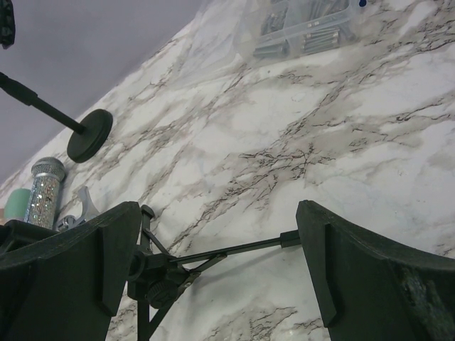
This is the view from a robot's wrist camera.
Q1. In a per-half count of items, which half's total, right or left, does the tripod stand @ (158,278) not add to?
A1. Right.

Q2. Which direction, right or left, do you sweep the microphone @ (47,170) to get it closer to the gripper, as the camera sees it?
A2. Right.

Q3. Would the microphone @ (47,170) sit on the right once the photo is rotated through 180 degrees?
A3. Yes.

